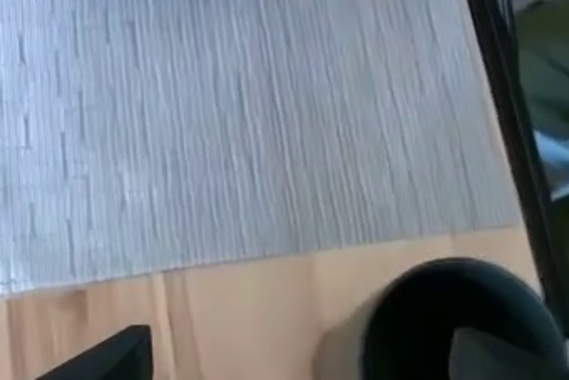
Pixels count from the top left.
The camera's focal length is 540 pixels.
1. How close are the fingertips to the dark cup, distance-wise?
about 13.1 centimeters
